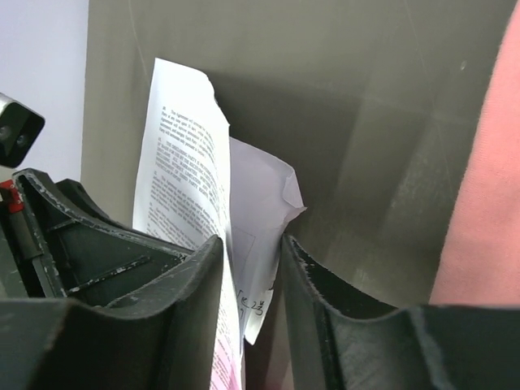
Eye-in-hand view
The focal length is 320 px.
Along the gripper's pointing direction, the files at pixel (x=183, y=162) lies ahead of the fingertips by 8.6 cm.
From the hand's current position, the files at pixel (x=183, y=162) is to the left.
